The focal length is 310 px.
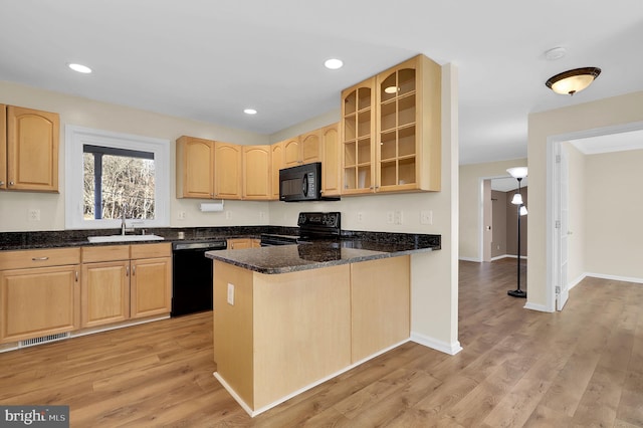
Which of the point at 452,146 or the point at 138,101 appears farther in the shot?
the point at 138,101

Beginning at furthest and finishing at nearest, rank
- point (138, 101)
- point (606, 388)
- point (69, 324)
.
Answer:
1. point (138, 101)
2. point (69, 324)
3. point (606, 388)

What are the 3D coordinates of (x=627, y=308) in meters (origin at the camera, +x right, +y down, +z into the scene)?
(3.70, 1.15, 3.74)

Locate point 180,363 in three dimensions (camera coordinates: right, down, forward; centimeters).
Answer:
(-108, 114, 237)

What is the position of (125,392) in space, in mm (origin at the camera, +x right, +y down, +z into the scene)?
(-1259, 1143, 1983)

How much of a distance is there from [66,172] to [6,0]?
6.01ft

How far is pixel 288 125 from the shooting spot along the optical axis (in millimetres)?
4363

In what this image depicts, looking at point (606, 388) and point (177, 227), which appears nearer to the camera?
point (606, 388)

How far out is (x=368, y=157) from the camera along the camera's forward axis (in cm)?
300

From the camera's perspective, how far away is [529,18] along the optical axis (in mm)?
1957

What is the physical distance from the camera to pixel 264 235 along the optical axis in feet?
13.3

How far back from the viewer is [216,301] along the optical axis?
216cm

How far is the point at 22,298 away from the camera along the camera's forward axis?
8.56 ft

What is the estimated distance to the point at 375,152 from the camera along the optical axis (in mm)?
2768

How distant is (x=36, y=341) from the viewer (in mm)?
2715

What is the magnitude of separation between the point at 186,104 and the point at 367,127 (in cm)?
210

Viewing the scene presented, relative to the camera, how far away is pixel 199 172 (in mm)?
3881

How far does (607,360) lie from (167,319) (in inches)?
158

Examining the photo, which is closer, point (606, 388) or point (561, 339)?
point (606, 388)

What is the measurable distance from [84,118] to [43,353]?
2341 millimetres

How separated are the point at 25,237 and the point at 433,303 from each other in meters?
3.92

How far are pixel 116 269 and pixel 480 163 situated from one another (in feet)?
23.6

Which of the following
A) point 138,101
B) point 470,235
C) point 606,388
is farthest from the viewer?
point 470,235
